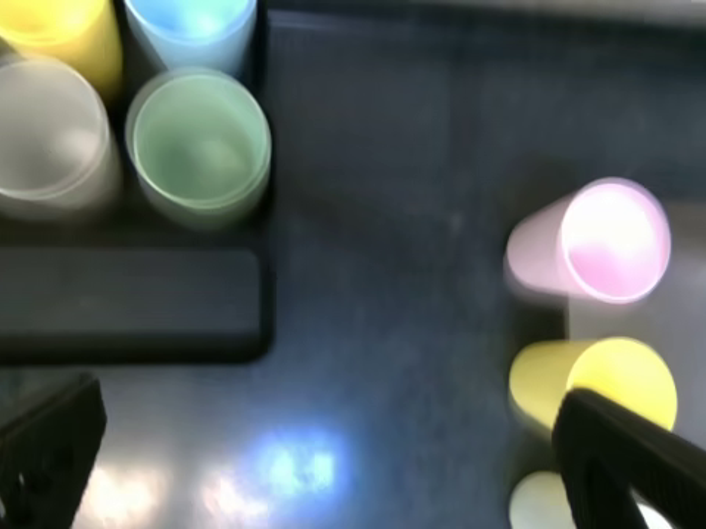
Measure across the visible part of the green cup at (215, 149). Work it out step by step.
Actual size ≈ 7.4 cm
Edges: (128, 149), (271, 149)
Size in pixels = 271 − 128 = 143 px
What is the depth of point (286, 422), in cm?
33.6
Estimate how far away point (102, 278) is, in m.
0.325
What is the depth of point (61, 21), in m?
0.250
